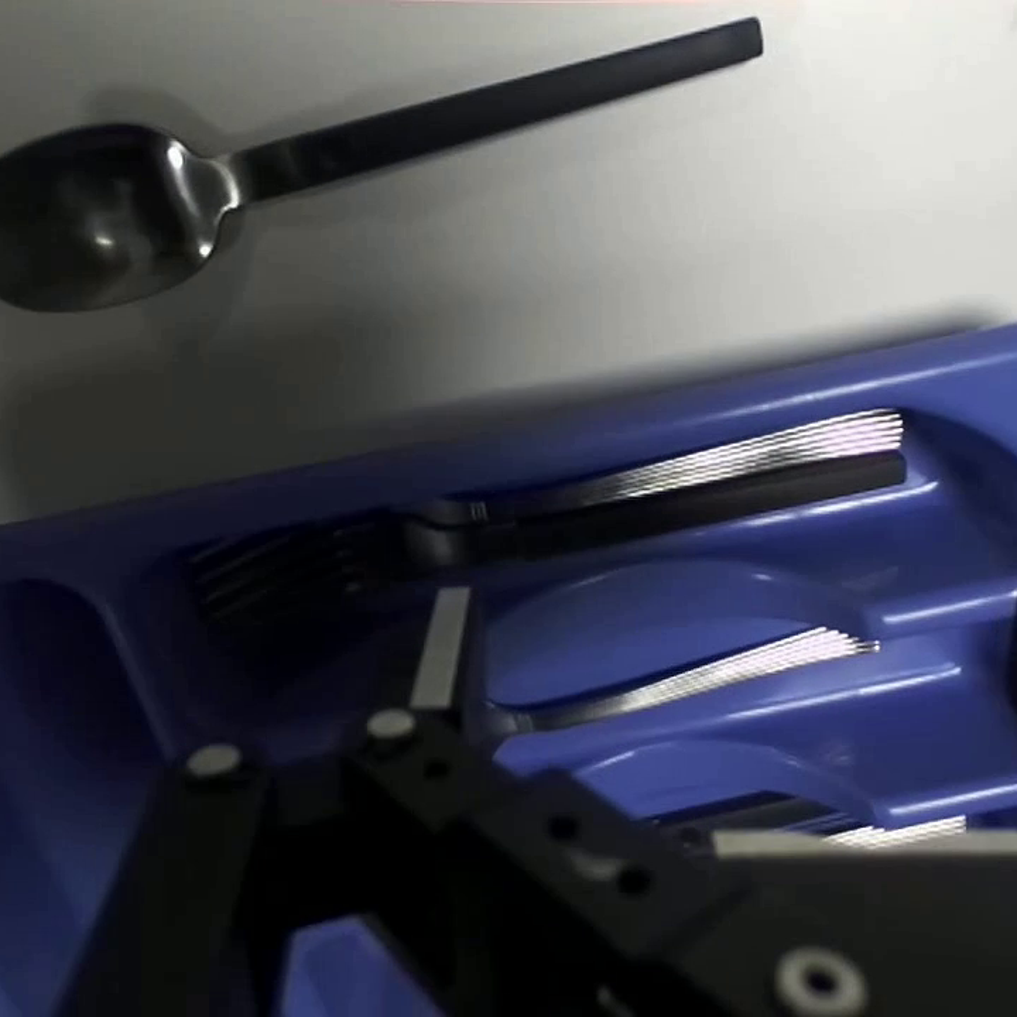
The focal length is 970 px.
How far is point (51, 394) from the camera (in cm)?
25.7
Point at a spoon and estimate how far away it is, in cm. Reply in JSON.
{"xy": [91, 213], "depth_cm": 22.2}
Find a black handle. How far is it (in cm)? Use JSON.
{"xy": [397, 136], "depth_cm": 23.1}
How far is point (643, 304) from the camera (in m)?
0.260
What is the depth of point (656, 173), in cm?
24.6
